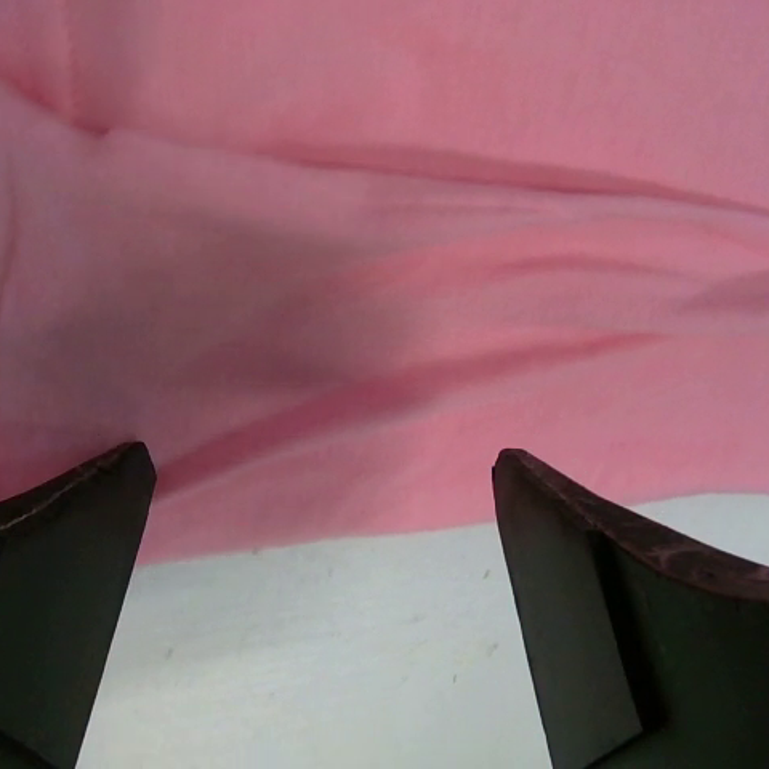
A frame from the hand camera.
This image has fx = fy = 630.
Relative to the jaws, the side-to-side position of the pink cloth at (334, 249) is 0.3 cm right.
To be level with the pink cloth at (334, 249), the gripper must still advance 3.9 cm.
